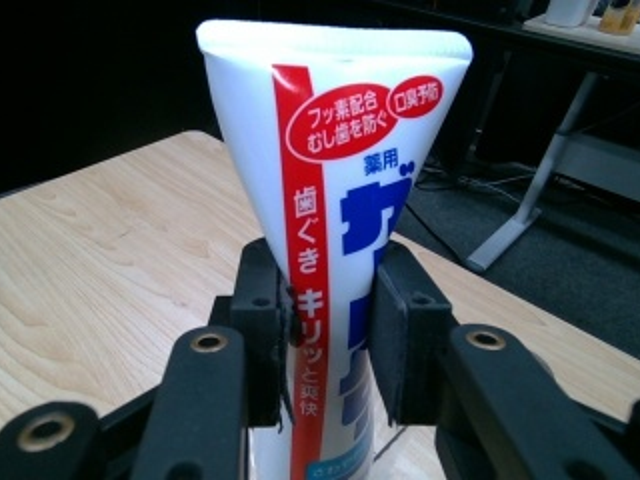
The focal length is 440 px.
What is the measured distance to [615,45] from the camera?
3.249ft

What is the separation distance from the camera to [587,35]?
104.8 centimetres

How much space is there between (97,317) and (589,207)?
2035 millimetres

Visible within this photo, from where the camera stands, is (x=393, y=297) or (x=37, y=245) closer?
(x=393, y=297)

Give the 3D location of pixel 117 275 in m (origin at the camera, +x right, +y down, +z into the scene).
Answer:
(-0.201, 0.035, 0.413)

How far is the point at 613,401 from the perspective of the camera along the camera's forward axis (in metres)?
0.374

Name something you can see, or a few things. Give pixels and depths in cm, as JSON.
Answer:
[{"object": "tube", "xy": [335, 201], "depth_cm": 7.8}]

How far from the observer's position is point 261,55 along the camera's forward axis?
6.5 cm

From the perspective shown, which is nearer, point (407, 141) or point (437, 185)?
point (407, 141)

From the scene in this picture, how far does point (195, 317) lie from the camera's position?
1.268 ft

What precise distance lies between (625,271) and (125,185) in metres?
1.704

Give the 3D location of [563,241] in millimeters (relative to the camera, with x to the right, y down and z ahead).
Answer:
(908, 4, 1700)

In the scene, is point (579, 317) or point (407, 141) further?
point (579, 317)

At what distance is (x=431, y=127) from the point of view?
0.080m

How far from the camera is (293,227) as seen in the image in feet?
0.260

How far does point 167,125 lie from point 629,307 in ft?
4.944

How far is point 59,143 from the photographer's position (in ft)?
2.677

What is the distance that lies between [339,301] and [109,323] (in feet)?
1.130
